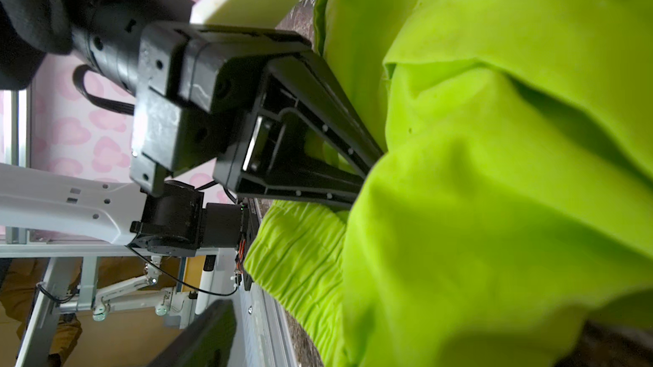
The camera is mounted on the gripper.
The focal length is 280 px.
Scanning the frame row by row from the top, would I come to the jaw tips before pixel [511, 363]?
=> Yes.
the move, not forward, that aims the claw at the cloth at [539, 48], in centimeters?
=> Move 3.7 centimeters right and 8.1 centimeters up to align with the cloth at [539, 48].
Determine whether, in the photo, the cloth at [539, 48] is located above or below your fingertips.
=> In the photo, the cloth at [539, 48] is above the fingertips.
